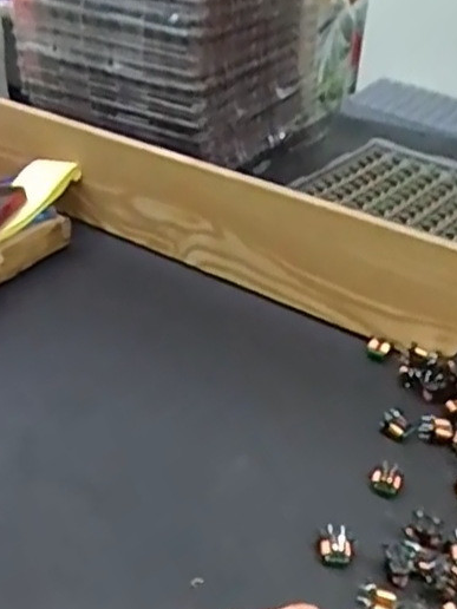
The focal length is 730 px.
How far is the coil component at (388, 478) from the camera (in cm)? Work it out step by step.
Edges: (386, 461), (386, 498)
Actual span ≈ 2.6 cm
Span in pixels = 498 − 461 = 37 px
Distance from the camera = focal length × actual span ÷ span in pixels = 730 × 2.6 ÷ 37 = 51.3 cm
